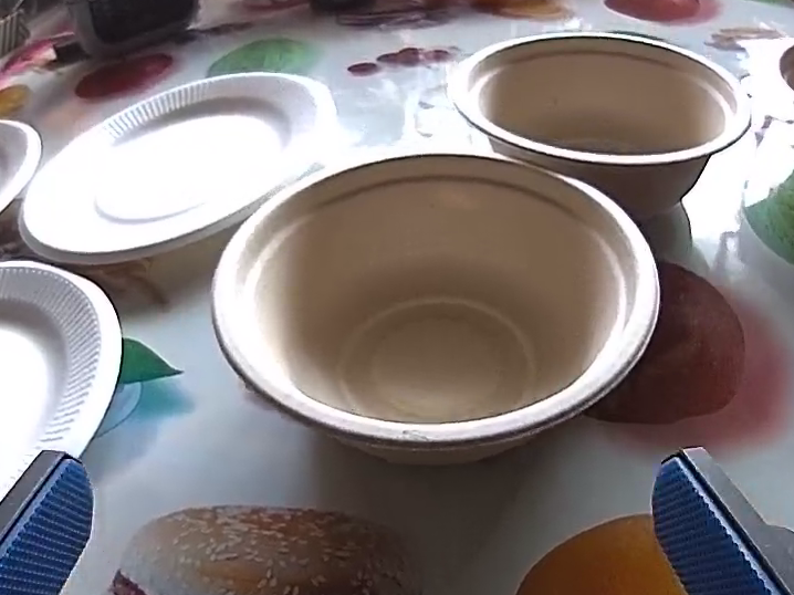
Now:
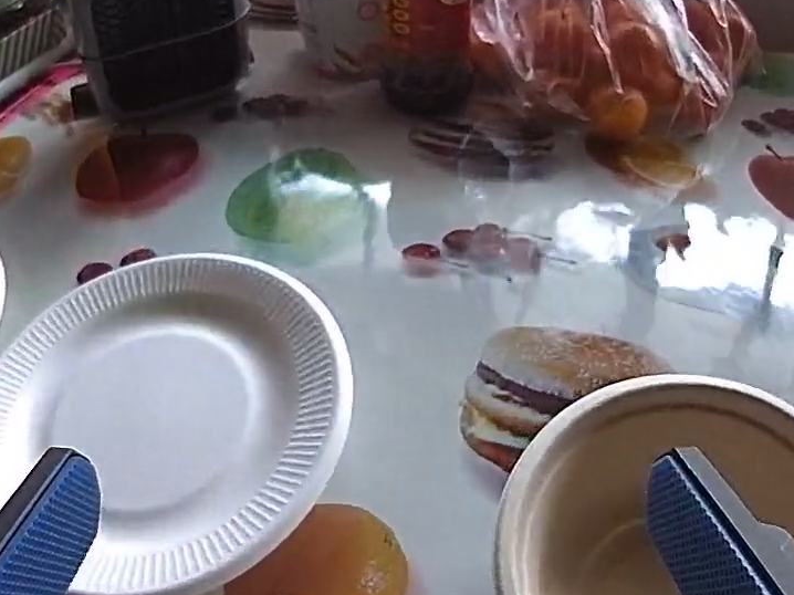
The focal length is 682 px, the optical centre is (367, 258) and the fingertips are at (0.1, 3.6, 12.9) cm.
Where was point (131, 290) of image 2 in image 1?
[148, 112]
